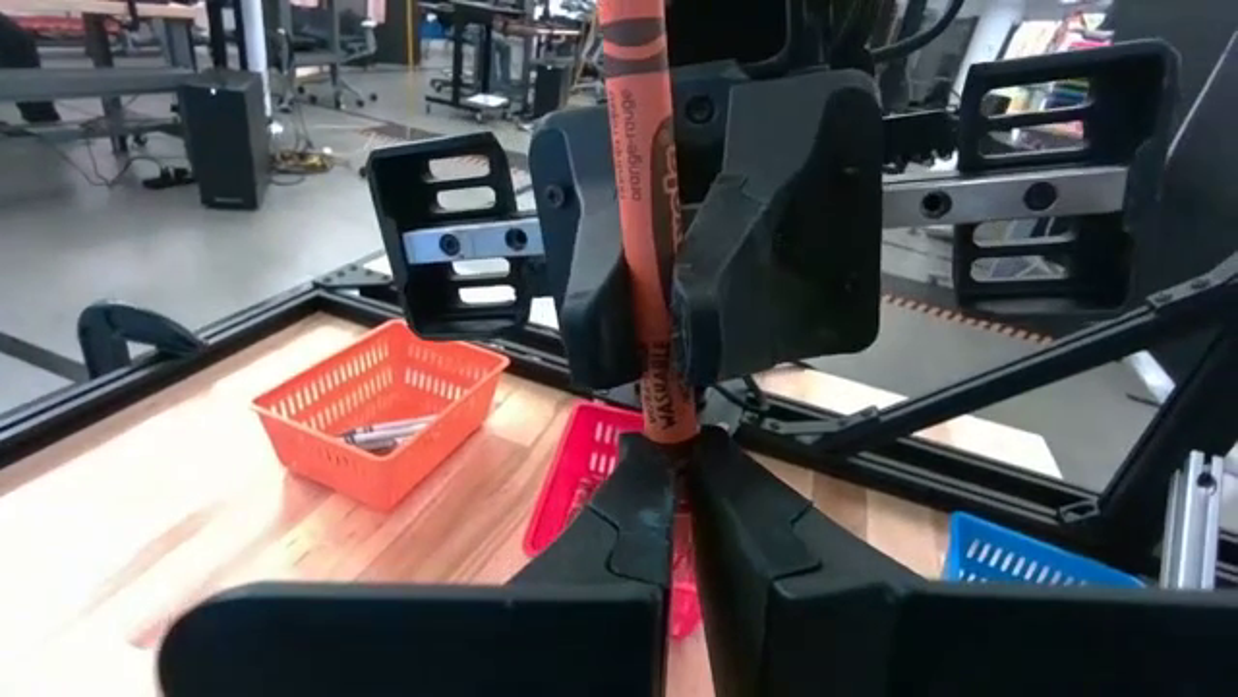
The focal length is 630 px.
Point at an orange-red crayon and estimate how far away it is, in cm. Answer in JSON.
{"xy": [643, 115], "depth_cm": 8.6}
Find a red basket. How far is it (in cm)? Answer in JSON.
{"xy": [397, 378], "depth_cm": 52.8}
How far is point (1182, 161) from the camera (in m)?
3.14
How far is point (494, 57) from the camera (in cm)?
564.4
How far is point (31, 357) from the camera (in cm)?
186.1
